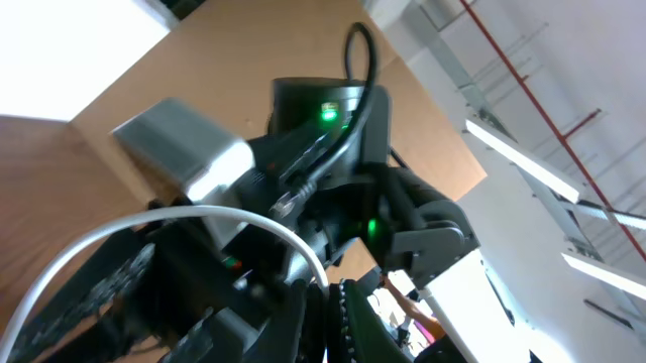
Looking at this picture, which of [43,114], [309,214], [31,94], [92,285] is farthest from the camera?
[43,114]

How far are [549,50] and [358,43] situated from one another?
291.9 cm

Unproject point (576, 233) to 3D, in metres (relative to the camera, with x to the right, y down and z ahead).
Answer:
(2.768, 0.563, 3.574)

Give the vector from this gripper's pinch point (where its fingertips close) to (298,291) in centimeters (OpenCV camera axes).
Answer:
(-0.6, -0.6, -1.3)

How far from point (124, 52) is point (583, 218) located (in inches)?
167.70

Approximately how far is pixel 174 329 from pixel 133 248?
0.155ft

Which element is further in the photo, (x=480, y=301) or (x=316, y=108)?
(x=480, y=301)

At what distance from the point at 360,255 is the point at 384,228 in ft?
2.364

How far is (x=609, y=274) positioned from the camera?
3.213m

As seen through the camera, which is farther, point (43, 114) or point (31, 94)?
point (43, 114)

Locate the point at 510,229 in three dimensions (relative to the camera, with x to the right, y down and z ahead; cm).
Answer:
(213.1, 54.4, 376.0)

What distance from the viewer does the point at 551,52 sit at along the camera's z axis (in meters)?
2.853

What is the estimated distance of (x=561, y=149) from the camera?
10.695ft

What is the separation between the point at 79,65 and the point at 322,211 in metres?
0.773

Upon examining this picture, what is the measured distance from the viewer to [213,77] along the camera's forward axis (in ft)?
2.737

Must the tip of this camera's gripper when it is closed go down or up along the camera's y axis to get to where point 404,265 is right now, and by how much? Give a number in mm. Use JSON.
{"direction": "down", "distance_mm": 22}

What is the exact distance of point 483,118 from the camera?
3.447 m

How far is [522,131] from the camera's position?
10.947 feet

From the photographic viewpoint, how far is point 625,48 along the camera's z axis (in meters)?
2.387

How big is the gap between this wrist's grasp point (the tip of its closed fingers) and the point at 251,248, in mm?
67

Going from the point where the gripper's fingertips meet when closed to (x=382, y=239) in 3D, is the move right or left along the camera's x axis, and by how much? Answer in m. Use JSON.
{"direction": "right", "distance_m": 0.037}

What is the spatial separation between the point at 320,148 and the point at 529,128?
12.389 ft

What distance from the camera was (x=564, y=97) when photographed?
3.002 meters

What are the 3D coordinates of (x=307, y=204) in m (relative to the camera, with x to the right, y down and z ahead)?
(-0.011, 0.013, 0.203)

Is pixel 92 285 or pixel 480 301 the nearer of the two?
pixel 92 285

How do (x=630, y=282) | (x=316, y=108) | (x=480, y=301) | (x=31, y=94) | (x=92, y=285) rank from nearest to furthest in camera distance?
(x=92, y=285), (x=316, y=108), (x=480, y=301), (x=31, y=94), (x=630, y=282)

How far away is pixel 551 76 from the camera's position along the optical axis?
9.775 feet
